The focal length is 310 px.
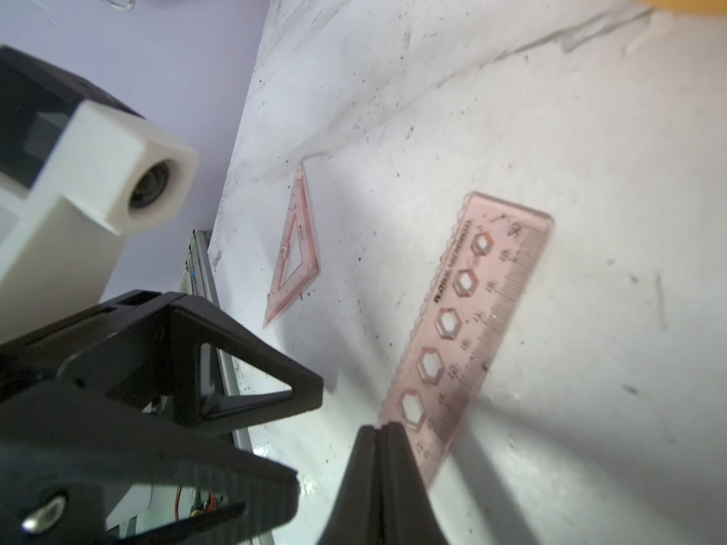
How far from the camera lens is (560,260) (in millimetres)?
81

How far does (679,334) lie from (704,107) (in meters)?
0.046

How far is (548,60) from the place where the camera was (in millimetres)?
90

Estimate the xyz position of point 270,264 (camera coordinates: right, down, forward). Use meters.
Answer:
(-0.074, -0.006, 0.249)

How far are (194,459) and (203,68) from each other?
0.475m

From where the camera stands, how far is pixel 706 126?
0.061 m

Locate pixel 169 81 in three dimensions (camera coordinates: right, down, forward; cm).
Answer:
(-25.5, -23.5, 41.2)

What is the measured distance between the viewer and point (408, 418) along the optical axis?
0.387 feet

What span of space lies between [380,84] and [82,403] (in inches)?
6.65

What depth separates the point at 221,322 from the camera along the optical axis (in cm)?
15.8

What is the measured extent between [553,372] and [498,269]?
3.1 cm

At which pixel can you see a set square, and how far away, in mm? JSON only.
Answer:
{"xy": [300, 194], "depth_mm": 219}

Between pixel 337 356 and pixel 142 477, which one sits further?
pixel 337 356

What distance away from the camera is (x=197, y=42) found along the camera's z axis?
0.403m

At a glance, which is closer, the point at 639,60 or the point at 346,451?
the point at 639,60

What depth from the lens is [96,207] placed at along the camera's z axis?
0.098m

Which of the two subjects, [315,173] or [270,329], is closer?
[315,173]

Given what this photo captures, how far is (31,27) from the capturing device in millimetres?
346
